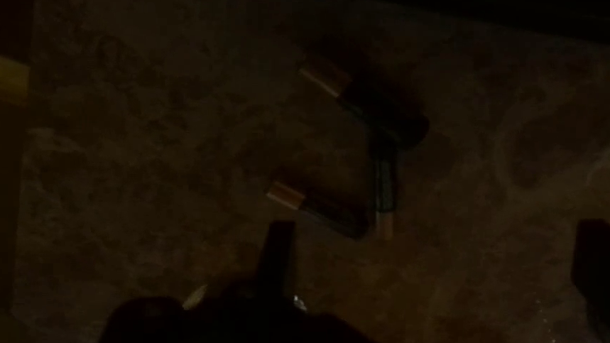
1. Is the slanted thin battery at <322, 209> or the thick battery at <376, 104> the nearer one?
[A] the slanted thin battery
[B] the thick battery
B
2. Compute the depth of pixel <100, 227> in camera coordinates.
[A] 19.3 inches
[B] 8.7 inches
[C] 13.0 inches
B
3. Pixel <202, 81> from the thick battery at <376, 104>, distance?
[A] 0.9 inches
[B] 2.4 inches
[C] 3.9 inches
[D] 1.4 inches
B
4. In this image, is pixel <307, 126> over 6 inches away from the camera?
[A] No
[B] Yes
B
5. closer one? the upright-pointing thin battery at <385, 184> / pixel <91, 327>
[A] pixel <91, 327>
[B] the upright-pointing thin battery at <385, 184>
B
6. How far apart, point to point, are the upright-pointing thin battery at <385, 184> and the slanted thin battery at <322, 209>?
1.1 inches
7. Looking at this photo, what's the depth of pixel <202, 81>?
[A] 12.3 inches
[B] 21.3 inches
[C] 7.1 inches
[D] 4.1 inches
C
